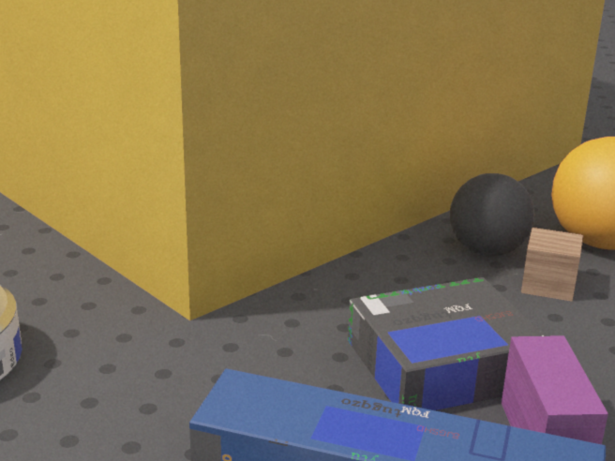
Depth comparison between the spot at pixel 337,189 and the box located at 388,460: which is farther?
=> Looks like the spot at pixel 337,189.
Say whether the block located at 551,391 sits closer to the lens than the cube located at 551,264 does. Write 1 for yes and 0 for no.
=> 1
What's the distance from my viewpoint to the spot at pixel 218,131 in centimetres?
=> About 51.6 centimetres from the camera.
